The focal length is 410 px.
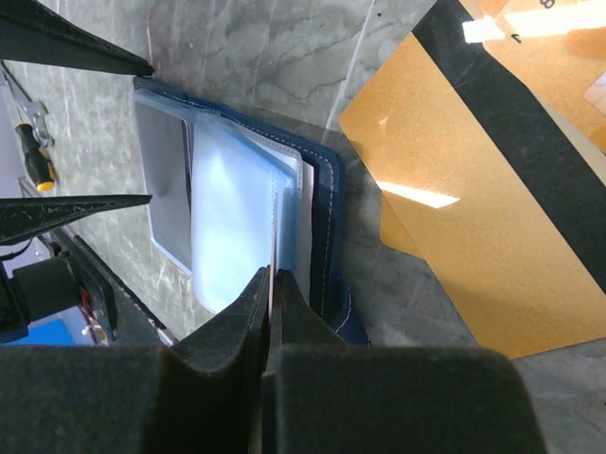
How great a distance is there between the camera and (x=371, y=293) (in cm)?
14.4

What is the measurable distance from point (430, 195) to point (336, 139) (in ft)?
0.125

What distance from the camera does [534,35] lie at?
0.269 feet

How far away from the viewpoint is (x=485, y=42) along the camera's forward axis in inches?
3.51

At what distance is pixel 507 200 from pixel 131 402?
96mm

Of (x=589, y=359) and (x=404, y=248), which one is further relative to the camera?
(x=404, y=248)

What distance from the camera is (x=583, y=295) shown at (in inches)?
3.70

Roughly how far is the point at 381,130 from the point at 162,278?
224 mm

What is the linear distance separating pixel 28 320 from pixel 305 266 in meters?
0.408

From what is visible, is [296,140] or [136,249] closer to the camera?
[296,140]

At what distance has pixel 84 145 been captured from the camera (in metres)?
0.348

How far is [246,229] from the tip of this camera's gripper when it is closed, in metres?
0.033

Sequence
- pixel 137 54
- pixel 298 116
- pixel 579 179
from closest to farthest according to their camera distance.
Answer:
1. pixel 579 179
2. pixel 298 116
3. pixel 137 54

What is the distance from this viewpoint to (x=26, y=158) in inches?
17.86

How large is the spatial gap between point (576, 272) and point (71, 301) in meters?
0.490

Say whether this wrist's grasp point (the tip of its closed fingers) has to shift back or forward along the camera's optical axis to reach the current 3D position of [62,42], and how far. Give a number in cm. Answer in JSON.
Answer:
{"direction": "forward", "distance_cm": 2.8}

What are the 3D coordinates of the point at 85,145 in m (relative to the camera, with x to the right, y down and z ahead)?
(-0.186, -0.070, 0.345)

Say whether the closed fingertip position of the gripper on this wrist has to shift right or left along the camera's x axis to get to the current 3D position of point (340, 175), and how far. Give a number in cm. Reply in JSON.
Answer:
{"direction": "right", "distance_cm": 2.2}

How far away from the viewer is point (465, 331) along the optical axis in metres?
0.121

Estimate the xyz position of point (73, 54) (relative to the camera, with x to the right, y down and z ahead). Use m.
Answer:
(-0.110, -0.083, 0.191)

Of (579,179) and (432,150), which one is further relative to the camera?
(432,150)

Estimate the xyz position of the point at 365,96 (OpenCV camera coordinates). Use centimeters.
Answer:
(1.8, -3.9, 12.2)

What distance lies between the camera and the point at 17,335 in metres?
0.416

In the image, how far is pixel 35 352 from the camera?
1.28 inches

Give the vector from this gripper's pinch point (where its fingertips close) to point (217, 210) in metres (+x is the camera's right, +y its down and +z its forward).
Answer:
(-0.029, -0.025, 0.034)

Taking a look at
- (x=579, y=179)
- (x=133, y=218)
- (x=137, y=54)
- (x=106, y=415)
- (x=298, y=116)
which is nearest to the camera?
(x=106, y=415)

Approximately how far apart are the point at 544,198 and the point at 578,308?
27 mm
